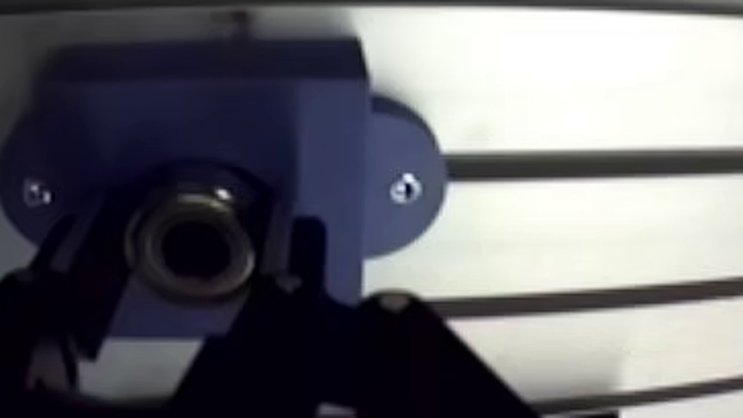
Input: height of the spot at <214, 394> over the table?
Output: Roughly 10.9 centimeters
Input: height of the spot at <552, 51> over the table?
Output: Roughly 0.0 centimeters
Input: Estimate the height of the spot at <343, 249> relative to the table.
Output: Roughly 2.5 centimeters
